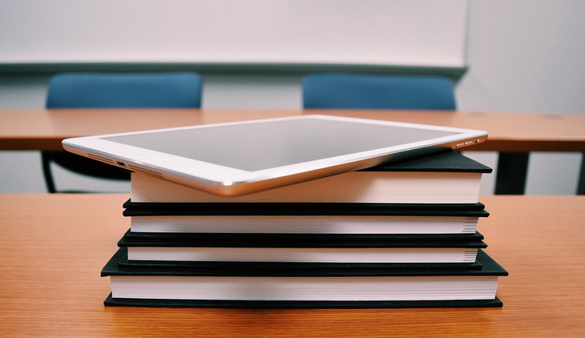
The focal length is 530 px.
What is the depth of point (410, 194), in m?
0.335
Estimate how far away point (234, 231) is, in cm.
33.3
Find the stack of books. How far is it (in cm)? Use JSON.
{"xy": [310, 241], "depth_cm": 32.9}
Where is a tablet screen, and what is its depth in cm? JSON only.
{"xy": [277, 140], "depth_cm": 37.4}
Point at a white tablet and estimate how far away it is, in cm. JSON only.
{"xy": [268, 150], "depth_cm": 33.1}
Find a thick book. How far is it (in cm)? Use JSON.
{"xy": [304, 286], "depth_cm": 33.9}
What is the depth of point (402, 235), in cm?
33.7
